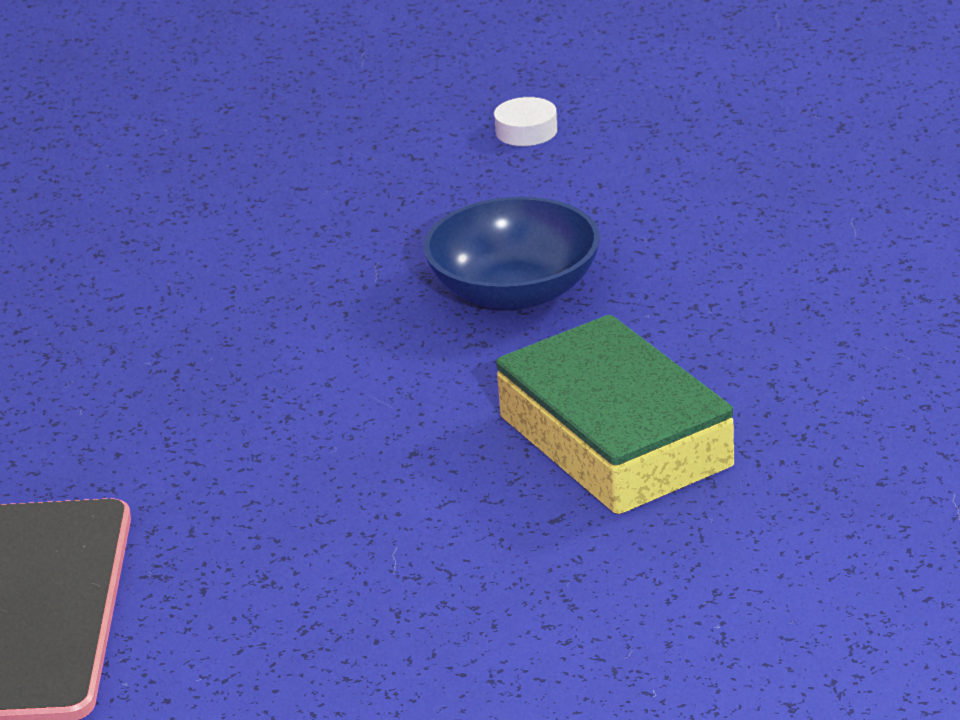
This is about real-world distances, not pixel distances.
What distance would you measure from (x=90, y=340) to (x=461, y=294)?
19.1 cm

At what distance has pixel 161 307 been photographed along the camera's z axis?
4.553ft

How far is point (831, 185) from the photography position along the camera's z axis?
1.446 m

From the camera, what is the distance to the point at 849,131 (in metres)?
1.495

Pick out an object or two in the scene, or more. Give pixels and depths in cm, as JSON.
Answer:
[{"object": "cap", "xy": [525, 121], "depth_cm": 150.5}]

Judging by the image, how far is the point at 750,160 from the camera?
147.5cm

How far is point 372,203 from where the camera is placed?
1.464m

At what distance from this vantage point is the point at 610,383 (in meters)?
1.237

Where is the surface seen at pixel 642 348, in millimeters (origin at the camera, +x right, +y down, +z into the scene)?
(76, -5, 1261)

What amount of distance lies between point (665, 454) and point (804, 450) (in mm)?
76

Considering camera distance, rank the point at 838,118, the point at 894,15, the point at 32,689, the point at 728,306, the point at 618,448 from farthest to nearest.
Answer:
the point at 894,15 → the point at 838,118 → the point at 728,306 → the point at 618,448 → the point at 32,689

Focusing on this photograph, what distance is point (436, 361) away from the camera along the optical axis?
52.20 inches

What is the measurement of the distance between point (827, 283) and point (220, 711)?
42.1 cm

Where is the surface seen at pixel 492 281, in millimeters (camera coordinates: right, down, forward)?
(6, -40, 1378)

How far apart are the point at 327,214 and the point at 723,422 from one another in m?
0.327

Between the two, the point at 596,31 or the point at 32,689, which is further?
the point at 596,31

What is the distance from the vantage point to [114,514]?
48.09 inches
